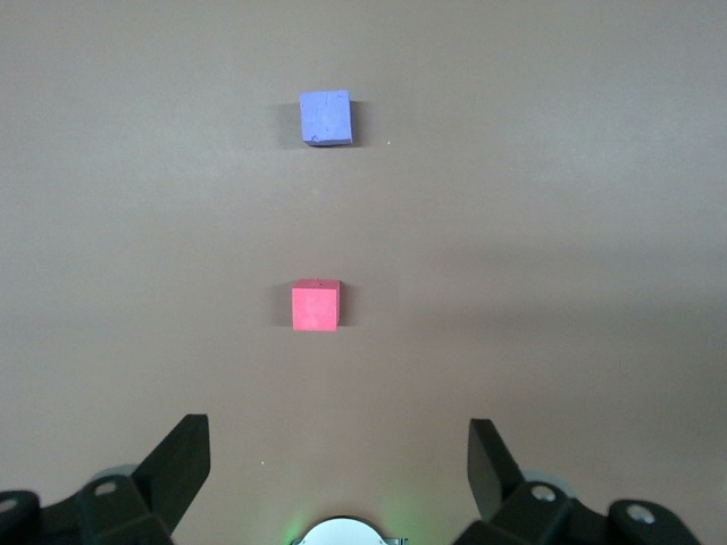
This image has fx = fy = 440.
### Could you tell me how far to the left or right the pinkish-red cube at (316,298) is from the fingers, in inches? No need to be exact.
left: 2

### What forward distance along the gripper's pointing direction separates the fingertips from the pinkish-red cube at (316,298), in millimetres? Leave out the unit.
429

